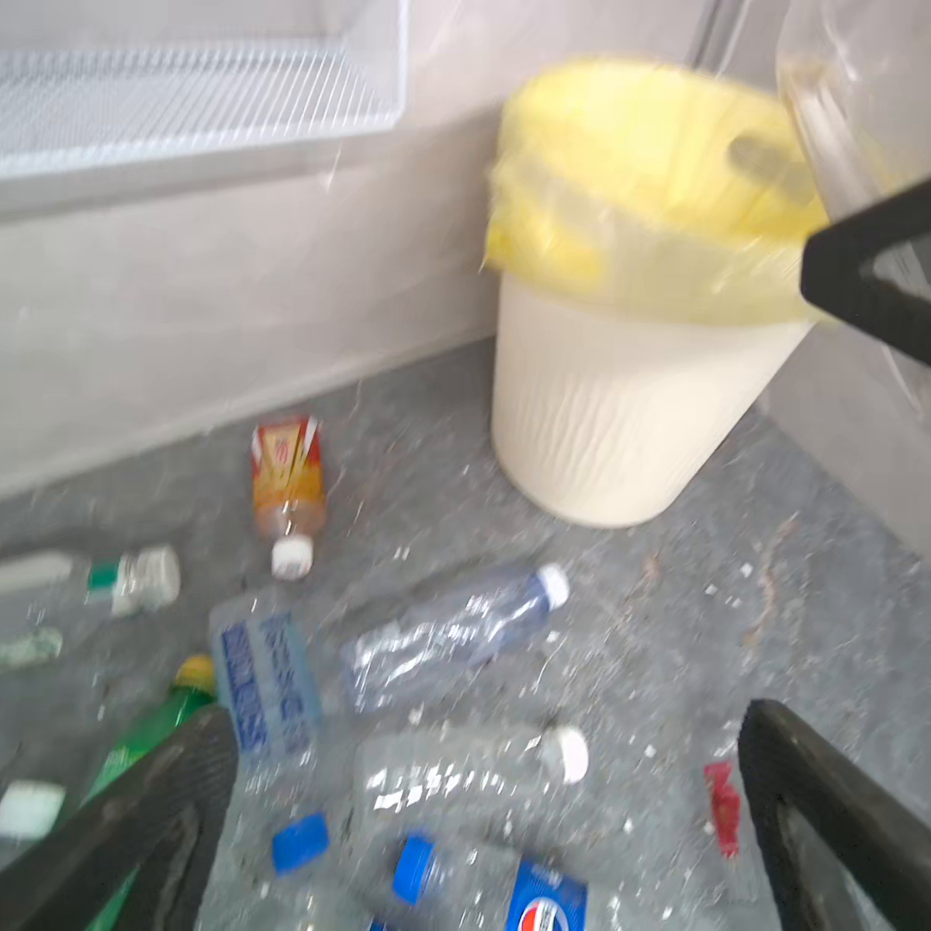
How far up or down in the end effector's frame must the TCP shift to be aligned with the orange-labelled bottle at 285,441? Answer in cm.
The TCP, moving up or down in the gripper's frame to center on the orange-labelled bottle at 285,441, needs to go 11.9 cm down.
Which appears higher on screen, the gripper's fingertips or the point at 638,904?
The gripper's fingertips are higher in the shot.
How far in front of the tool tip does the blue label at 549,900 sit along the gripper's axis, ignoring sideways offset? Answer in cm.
Approximately 9.2 cm.
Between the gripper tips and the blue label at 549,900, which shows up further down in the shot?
The blue label at 549,900 is further down in the shot.
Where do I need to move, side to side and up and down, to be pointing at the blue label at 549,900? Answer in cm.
3.5 cm to the right and 26.0 cm down should do it.
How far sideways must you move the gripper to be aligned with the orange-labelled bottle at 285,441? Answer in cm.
Should be 17.6 cm to the left.
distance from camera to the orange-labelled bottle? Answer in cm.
It's roughly 46.0 cm from the lens.
